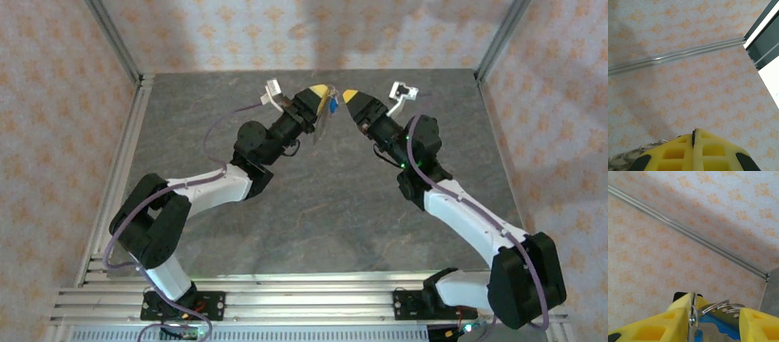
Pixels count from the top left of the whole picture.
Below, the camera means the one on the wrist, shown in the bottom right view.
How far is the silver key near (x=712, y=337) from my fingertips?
Approximately 48 mm.
